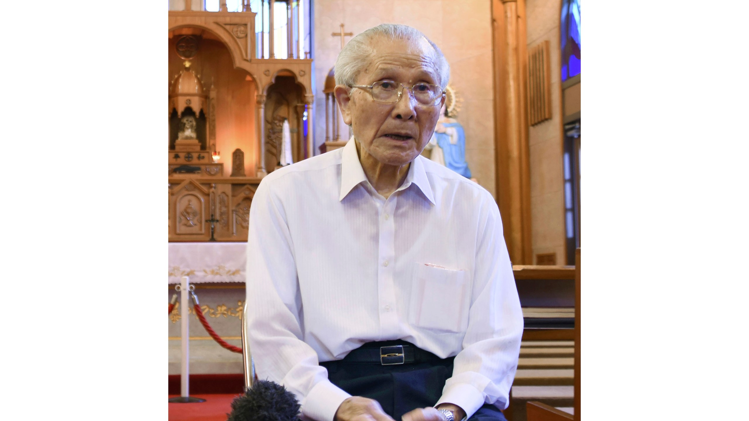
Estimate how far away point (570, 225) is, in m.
7.770
